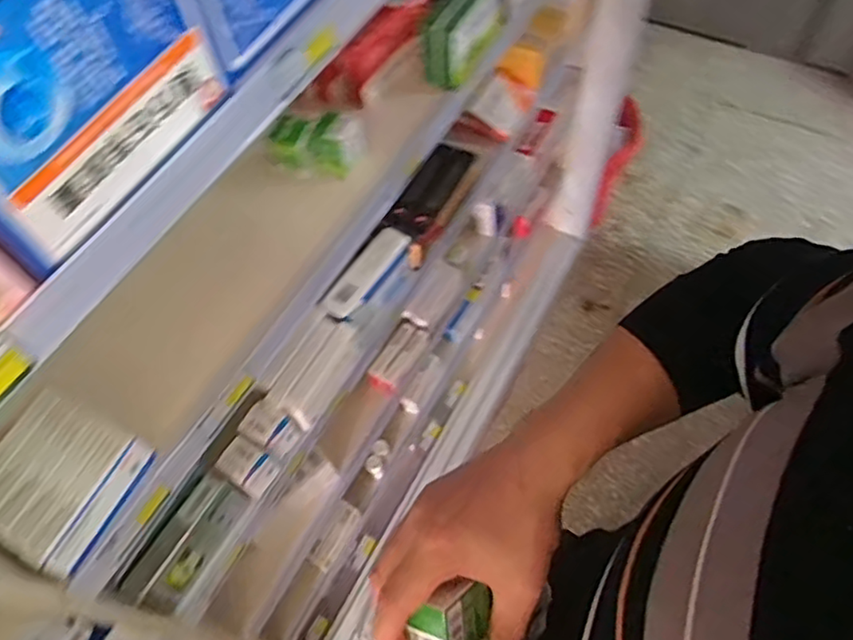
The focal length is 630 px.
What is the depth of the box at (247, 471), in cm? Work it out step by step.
Edges: (224, 449), (271, 484)
True size ≈ 6.5 cm
Size in pixels = sqrt((271 - 224)^2 + (484 - 449)^2) = 59 px
Depth = focal length * true size / size in pixels = 630 * 6.5 / 59 = 69.4 cm
